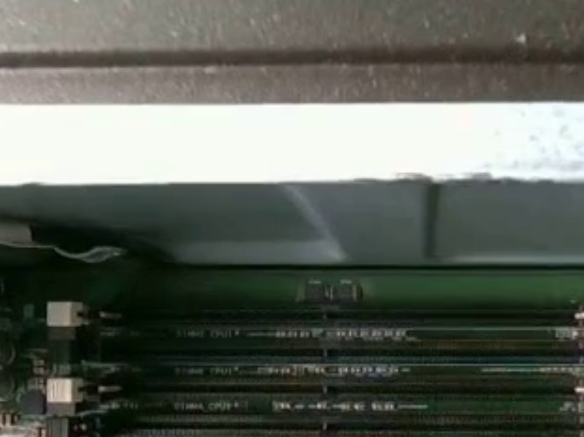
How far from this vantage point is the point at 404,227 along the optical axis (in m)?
0.151

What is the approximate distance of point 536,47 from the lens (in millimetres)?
61

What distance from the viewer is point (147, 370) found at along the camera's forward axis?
0.707 ft

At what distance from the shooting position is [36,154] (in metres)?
0.069

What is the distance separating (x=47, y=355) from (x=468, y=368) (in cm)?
11.3

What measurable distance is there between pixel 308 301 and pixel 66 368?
68 mm

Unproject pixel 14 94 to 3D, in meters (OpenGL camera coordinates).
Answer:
(-0.023, 0.010, -0.070)

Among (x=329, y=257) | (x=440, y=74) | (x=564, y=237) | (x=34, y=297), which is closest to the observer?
(x=440, y=74)

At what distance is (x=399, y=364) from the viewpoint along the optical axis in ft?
0.663

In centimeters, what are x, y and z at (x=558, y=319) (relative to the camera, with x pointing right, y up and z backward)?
(7.3, -2.7, -19.5)

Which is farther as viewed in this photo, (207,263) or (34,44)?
(207,263)

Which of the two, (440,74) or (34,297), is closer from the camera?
(440,74)

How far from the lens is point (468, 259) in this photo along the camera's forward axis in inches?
7.50

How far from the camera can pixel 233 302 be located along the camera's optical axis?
215mm

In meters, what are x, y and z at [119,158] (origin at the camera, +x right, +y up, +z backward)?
(-0.014, 0.005, -0.067)

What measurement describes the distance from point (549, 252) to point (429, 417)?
2.29 inches

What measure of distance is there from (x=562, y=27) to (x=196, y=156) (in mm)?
32

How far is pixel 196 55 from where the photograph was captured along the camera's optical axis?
6.6 centimetres

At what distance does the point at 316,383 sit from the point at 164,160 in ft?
0.489

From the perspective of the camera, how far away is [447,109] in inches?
2.47

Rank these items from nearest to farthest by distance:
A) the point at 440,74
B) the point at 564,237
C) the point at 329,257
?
the point at 440,74
the point at 564,237
the point at 329,257

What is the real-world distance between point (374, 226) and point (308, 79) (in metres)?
0.088

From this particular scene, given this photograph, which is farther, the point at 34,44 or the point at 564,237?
the point at 564,237
